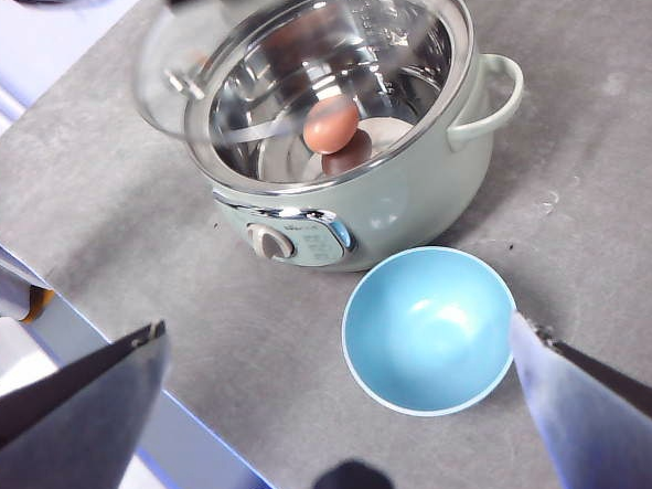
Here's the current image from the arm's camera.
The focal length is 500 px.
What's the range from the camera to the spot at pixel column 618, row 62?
around 45.8 centimetres

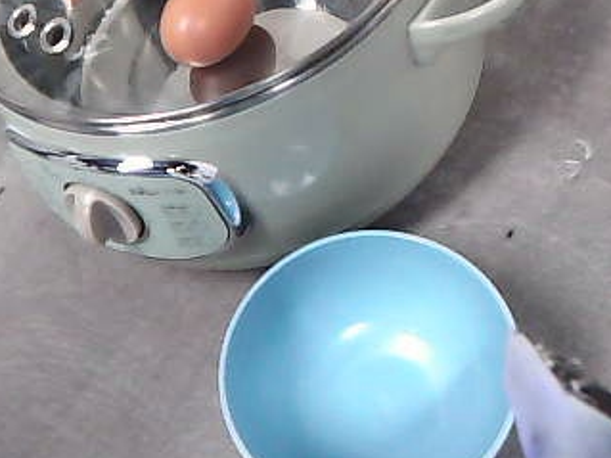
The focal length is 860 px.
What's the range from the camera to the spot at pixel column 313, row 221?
around 39.1 centimetres

